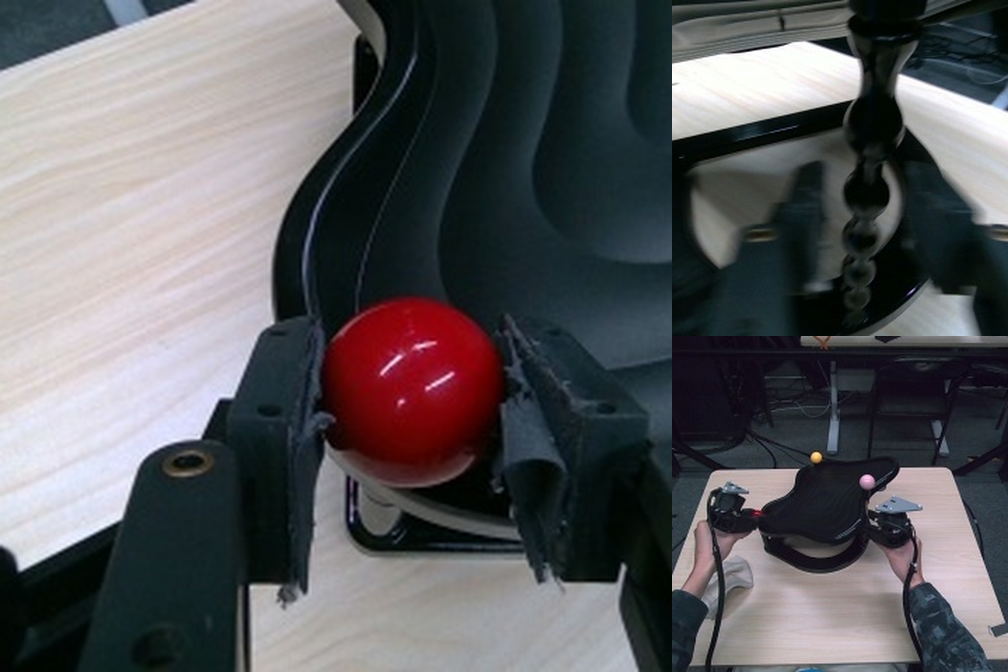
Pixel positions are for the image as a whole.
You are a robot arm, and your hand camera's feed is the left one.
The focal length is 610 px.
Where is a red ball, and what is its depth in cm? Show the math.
Location: (413, 387)
Edge pixels: (413, 298), (413, 469)
Size in pixels = 469 - 298 = 171 px
Real size: about 2.6 cm
Depth = focal length * real size / size in pixels = 610 * 2.6 / 171 = 9.3 cm
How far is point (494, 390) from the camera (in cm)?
9.5
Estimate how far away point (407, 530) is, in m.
0.216
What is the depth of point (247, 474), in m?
0.074
